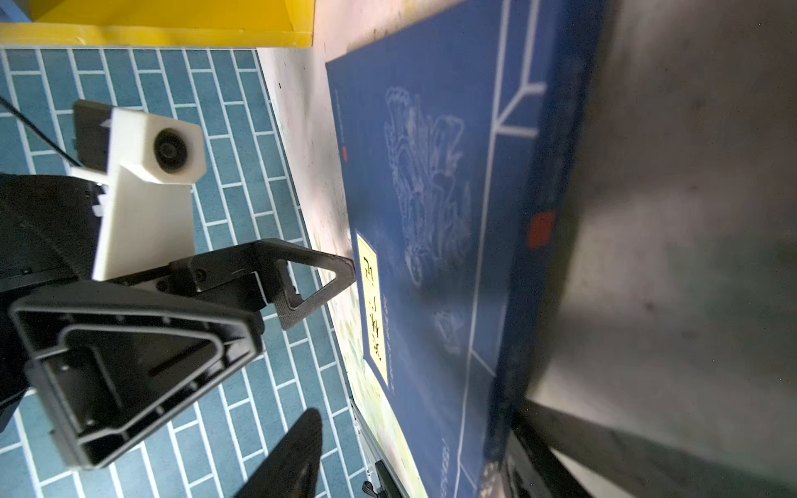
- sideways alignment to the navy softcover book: Right: 0.5 in.
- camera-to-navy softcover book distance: 2.5 in.
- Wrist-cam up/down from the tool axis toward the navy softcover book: Up.
